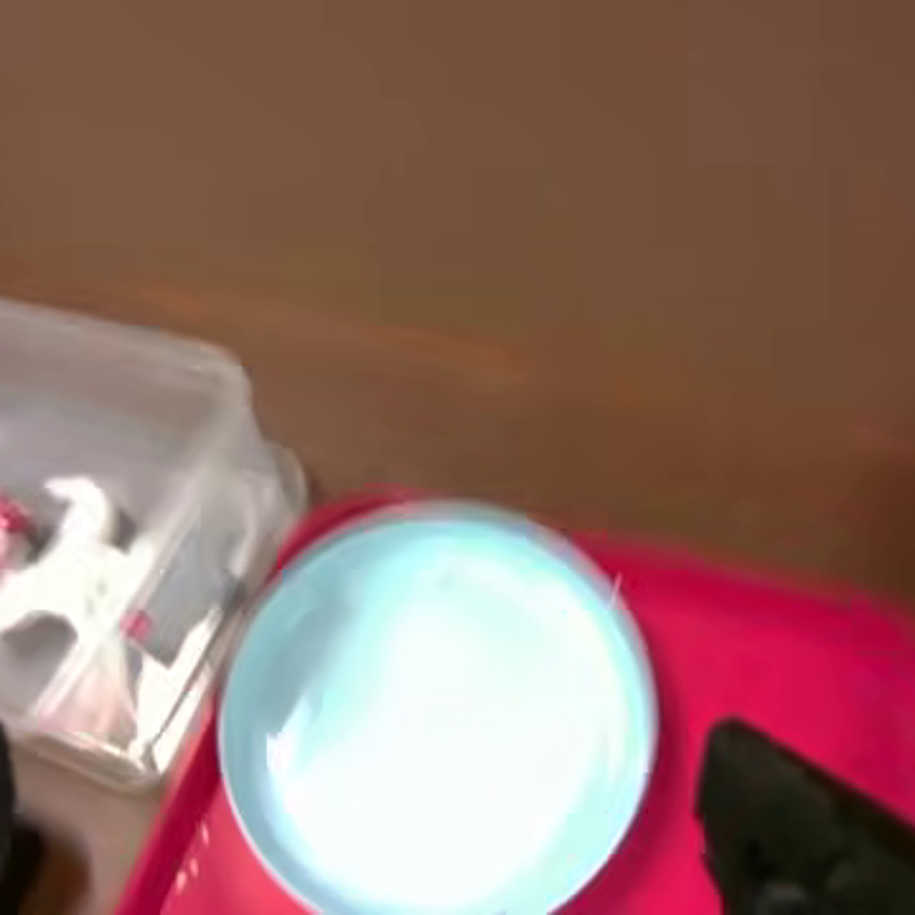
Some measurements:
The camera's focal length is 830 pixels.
Given that the red tray at (817, 664) won't move, must the plate at (440, 720) go left or right to reach it? right
Is a 30 centimetres forward movement of the gripper going to overshoot the plate at (440, 720) with the fingertips? Answer yes or no. yes
